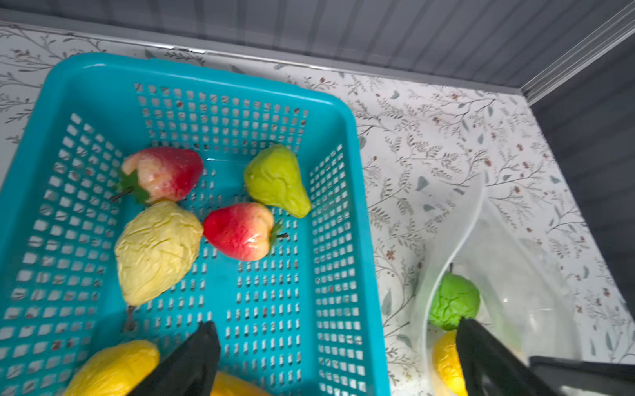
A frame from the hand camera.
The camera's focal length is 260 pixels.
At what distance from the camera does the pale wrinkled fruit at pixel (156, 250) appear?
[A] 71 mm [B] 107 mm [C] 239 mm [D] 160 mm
[C] 239 mm
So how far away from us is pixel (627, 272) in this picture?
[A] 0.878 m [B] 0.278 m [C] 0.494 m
[C] 0.494 m
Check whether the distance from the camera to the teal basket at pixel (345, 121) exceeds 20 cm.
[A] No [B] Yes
[B] Yes
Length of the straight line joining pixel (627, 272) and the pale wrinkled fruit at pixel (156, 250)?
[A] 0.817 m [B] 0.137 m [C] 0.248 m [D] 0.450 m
[A] 0.817 m
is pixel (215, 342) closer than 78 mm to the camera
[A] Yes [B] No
[B] No
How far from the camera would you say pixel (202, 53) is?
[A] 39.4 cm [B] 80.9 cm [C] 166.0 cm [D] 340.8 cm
[A] 39.4 cm
